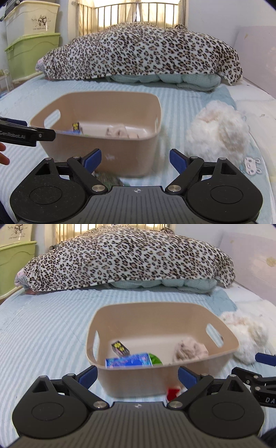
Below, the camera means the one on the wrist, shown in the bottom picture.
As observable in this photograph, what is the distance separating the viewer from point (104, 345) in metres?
0.318

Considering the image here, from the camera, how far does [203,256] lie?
1.859 ft

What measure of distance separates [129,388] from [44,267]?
34.16 inches

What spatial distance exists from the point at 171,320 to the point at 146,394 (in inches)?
8.71

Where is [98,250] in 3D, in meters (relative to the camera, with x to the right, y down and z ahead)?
(-0.216, -0.459, 0.555)

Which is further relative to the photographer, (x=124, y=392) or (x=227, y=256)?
(x=227, y=256)

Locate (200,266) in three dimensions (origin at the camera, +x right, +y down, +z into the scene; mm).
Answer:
(354, -397, 595)

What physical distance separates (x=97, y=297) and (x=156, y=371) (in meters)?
0.538

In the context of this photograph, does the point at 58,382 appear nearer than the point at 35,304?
Yes

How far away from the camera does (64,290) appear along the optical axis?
657mm

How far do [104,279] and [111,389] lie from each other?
2.009 ft

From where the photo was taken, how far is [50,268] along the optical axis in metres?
0.580

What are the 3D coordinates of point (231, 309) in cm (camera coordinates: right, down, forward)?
(50.6, -14.3, 55.7)

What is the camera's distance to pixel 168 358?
0.326m

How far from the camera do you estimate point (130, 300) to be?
23.06 inches

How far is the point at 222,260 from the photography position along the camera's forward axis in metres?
0.571

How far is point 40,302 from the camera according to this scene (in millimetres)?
549

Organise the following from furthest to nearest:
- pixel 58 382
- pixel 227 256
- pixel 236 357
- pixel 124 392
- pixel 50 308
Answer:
pixel 227 256 > pixel 50 308 > pixel 236 357 > pixel 124 392 > pixel 58 382

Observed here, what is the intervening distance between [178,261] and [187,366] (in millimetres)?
635

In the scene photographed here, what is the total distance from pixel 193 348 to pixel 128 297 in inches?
17.91

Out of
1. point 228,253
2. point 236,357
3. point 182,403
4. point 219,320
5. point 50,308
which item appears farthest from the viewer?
point 228,253

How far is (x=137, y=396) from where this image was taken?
231 mm

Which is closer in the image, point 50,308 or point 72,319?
point 72,319
